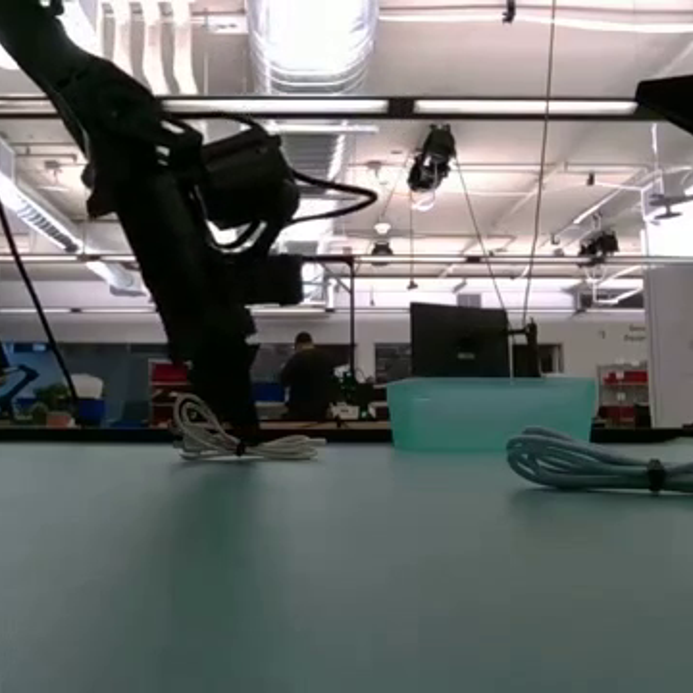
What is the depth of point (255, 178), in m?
0.468
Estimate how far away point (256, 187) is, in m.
0.470
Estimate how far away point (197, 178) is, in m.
0.471
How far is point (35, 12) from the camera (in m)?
0.447
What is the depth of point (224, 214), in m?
0.486
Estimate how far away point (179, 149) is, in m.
0.450
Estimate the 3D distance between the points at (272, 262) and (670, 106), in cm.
29.8
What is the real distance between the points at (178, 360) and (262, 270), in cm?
11.0
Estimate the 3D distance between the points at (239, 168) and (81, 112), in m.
0.115
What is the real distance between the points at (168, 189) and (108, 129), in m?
0.056
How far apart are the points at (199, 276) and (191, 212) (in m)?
0.048
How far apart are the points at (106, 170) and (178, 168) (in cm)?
5.3
